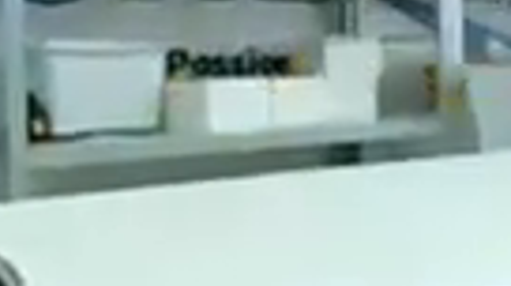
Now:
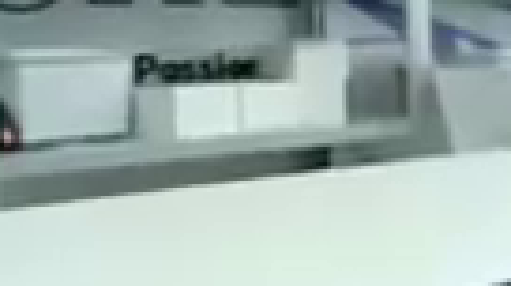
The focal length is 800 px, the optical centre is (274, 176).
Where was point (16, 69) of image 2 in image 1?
[49, 61]
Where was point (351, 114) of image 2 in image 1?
[381, 112]
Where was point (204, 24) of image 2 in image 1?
[237, 19]
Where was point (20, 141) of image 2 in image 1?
[52, 132]
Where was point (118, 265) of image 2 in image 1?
[156, 252]
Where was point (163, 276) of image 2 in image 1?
[202, 264]
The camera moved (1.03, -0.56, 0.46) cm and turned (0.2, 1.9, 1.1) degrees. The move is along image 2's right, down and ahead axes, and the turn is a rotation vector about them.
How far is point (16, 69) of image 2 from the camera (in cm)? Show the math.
In image 1: (49, 61)
Lens distortion: too large to triangulate
Depth ~ 216.9 cm
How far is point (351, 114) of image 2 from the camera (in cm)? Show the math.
In image 1: (381, 112)
Lens distortion: small
Without the rotation = (381, 112) rotated by (-0.2, -1.9, -1.1) degrees = (353, 113)
Shift in x = 353 - 351 = 2 px, too small to triangulate
Depth ~ 297.0 cm
